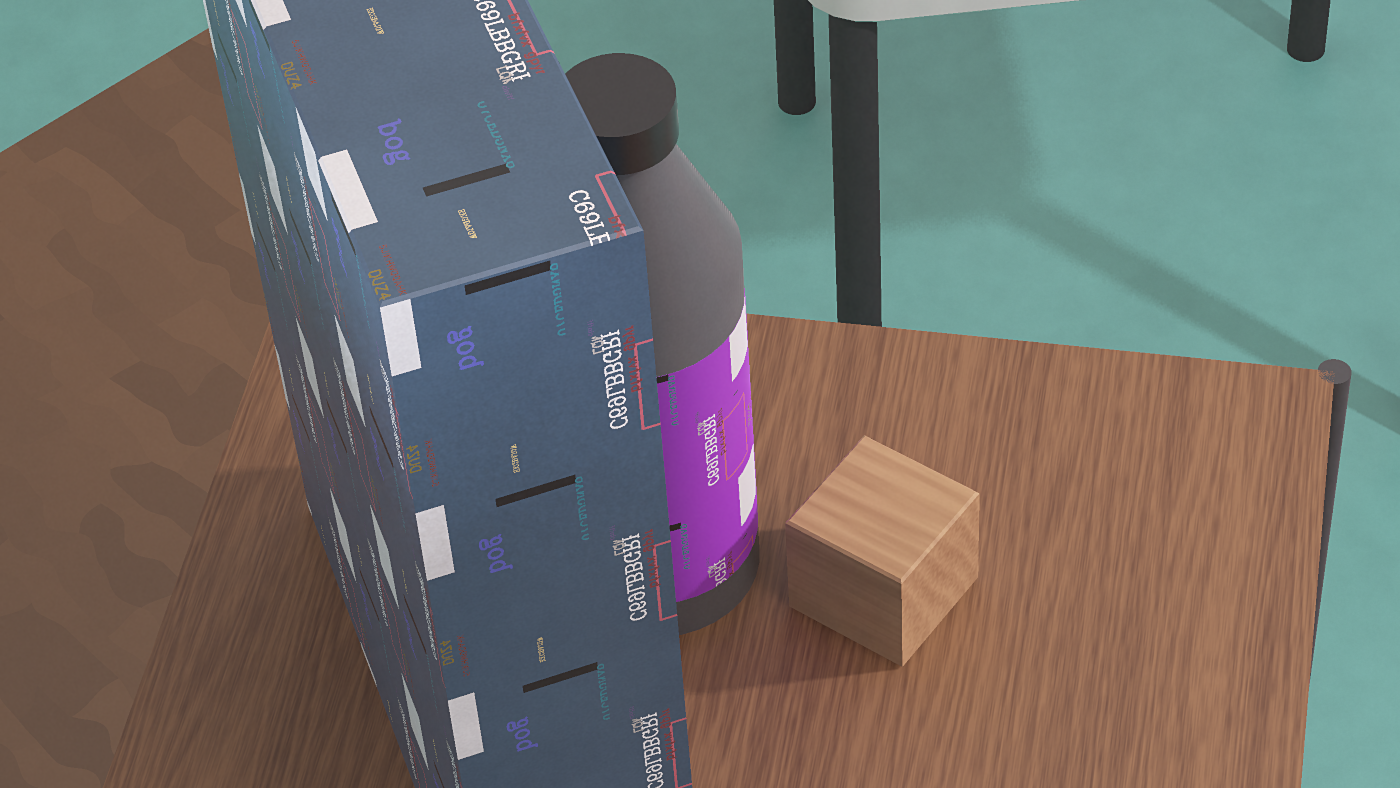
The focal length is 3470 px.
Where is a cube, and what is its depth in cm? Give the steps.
Position in the image: (883, 550)
Edges: (838, 631), (926, 467)
Apparent size = sqrt((926 - 838)^2 + (631 - 467)^2) = 186 px
Actual size ≈ 5.2 cm
Depth = focal length * actual size / apparent size = 3470 * 5.2 / 186 = 97.0 cm
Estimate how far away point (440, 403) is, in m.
0.713
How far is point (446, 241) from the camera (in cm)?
69.8
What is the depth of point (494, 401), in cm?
71.9
